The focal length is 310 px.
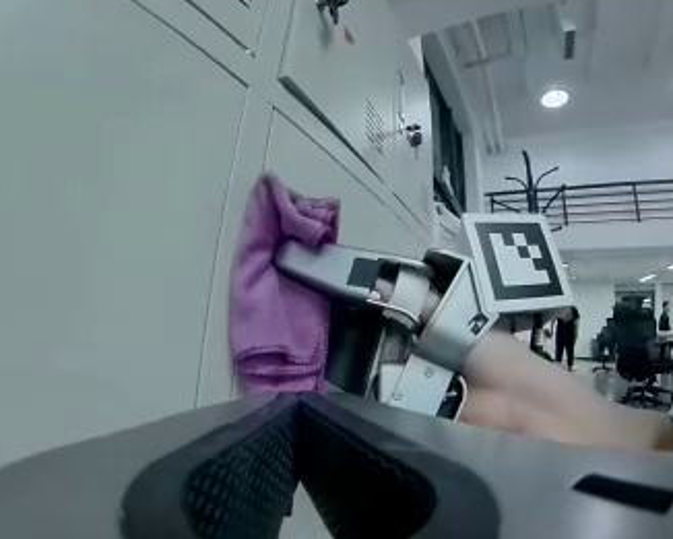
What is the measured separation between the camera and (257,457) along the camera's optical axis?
8.1 cm

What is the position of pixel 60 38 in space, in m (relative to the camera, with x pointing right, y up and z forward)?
(-0.132, 0.112, 0.093)

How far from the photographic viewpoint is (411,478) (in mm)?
67

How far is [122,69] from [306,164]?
0.593ft

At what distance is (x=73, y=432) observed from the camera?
0.113m

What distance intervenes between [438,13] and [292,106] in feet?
5.419

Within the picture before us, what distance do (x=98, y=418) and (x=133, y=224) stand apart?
0.342 feet

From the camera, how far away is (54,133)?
0.331 feet

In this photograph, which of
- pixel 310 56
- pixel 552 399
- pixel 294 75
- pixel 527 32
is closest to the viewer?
pixel 552 399

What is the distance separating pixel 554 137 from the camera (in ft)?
18.672

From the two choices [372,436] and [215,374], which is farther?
[215,374]

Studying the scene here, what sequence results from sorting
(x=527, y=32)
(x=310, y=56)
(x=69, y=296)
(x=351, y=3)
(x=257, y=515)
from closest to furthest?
(x=257, y=515) → (x=69, y=296) → (x=310, y=56) → (x=351, y=3) → (x=527, y=32)

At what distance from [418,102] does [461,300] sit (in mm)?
673

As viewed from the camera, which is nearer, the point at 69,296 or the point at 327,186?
the point at 69,296

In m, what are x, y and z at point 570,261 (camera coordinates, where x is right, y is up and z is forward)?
(4.943, 0.093, 5.891)

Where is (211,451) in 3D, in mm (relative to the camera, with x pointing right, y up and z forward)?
(-29, -45, 67)

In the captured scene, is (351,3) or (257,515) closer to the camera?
(257,515)

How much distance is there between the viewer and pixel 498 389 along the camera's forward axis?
0.178 meters

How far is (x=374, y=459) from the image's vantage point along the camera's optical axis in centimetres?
7.7

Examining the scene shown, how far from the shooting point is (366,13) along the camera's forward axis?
1.378 ft

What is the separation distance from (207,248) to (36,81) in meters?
0.133

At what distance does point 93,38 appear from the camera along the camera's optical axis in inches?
4.22

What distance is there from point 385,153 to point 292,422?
0.443 meters
